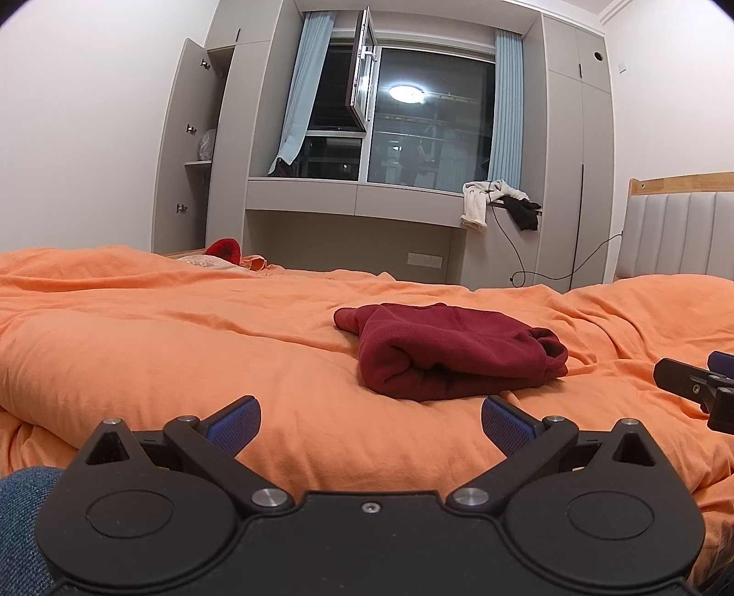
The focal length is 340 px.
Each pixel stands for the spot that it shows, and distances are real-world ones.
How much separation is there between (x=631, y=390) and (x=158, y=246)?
7.710 feet

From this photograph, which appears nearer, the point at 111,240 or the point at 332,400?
the point at 332,400

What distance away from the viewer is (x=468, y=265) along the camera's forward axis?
197.4 cm

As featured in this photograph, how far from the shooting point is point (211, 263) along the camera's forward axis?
1047 mm

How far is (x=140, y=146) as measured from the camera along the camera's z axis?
145.6 cm

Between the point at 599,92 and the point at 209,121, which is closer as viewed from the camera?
the point at 599,92

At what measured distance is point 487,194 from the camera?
186.6cm

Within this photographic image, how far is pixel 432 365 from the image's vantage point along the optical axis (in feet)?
1.00

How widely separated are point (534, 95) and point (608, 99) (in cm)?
56.4

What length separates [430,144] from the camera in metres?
2.54

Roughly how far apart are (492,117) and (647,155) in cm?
146.7

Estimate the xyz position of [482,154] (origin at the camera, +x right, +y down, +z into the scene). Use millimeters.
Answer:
(915, -1383, 2544)

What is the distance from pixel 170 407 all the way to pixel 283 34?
104.81 inches

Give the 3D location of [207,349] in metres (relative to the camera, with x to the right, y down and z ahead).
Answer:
(-0.154, 0.029, 0.291)

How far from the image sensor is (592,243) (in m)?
1.87

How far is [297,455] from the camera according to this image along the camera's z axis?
7.96 inches

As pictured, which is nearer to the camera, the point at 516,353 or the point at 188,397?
the point at 188,397

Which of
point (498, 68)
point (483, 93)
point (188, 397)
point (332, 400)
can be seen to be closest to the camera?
point (188, 397)

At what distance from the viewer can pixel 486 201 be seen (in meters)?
1.85

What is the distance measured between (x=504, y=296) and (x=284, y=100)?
2.24 meters

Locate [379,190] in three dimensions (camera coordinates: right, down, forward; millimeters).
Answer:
(33, -747, 1901)

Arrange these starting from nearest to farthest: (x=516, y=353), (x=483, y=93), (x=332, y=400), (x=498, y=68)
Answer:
(x=332, y=400) → (x=516, y=353) → (x=498, y=68) → (x=483, y=93)

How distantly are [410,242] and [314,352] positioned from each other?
2194 millimetres
